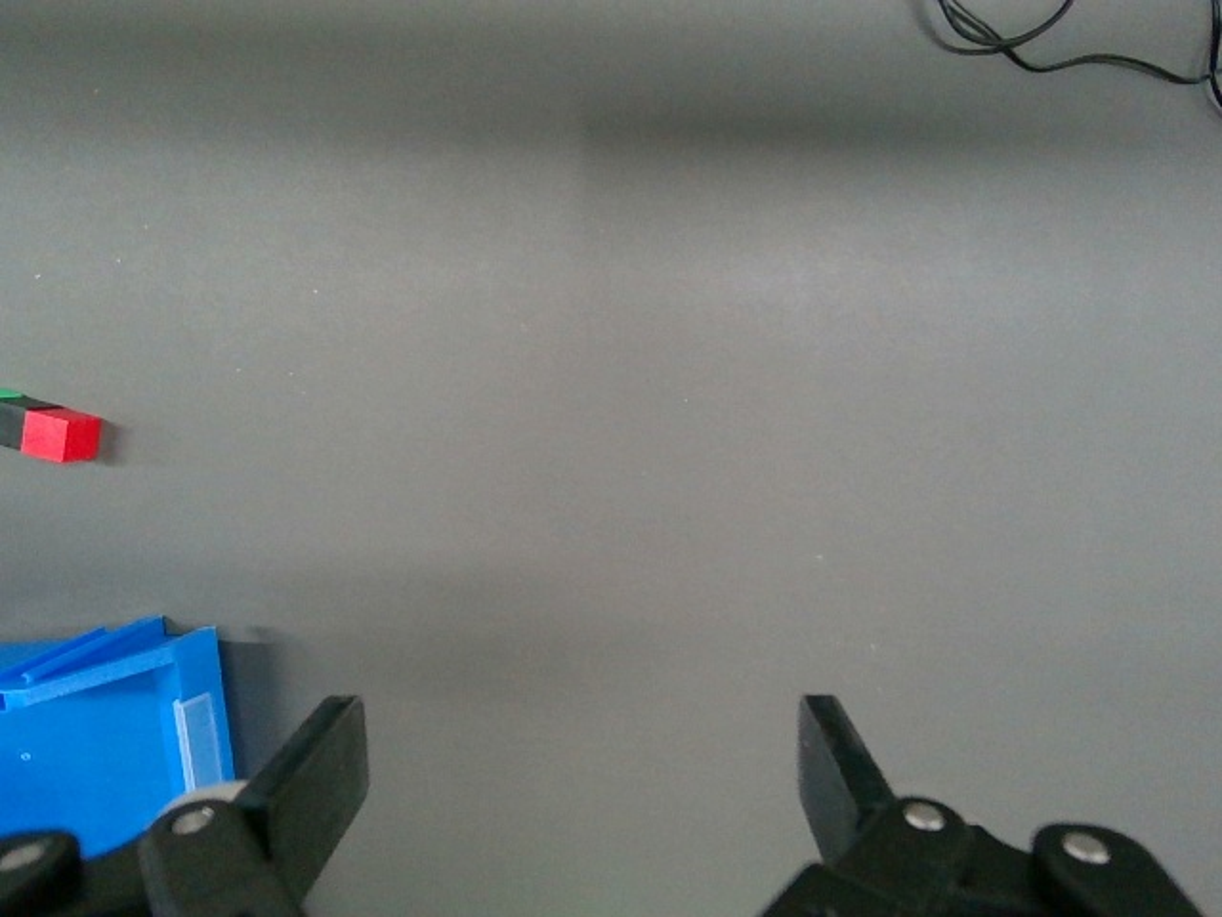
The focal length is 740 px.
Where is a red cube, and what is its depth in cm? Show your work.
Position in the image: (62, 436)
Endpoints: (55, 460), (68, 410)
Size in the image = √((68 - 55)² + (460 - 410)²) = 52 px
Real size ≈ 4.1 cm
Depth = focal length · real size / size in the image = 740 · 4.1 / 52 = 58.3 cm
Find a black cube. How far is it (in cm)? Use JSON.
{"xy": [12, 428], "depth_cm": 59.1}
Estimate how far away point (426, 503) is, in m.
0.609
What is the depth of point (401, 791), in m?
0.644
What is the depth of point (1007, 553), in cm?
58.4
